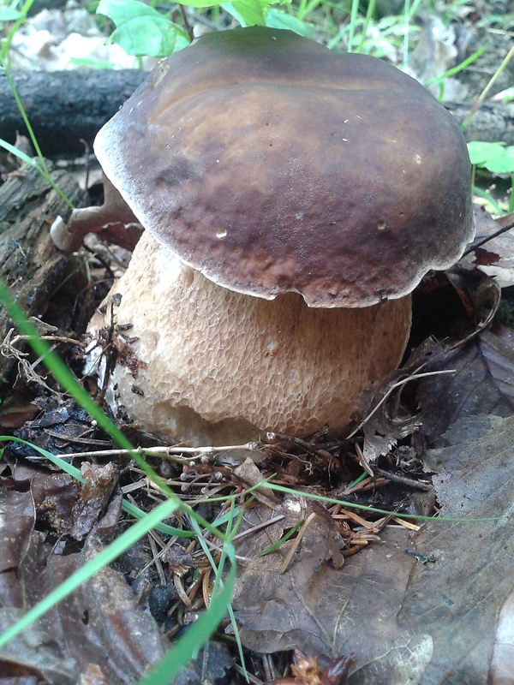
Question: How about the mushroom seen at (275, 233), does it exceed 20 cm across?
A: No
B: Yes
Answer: A: No

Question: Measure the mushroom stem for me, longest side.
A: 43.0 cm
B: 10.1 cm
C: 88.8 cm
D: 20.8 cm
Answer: B: 10.1 cm

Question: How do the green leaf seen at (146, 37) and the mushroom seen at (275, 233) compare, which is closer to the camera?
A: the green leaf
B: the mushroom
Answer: B: the mushroom

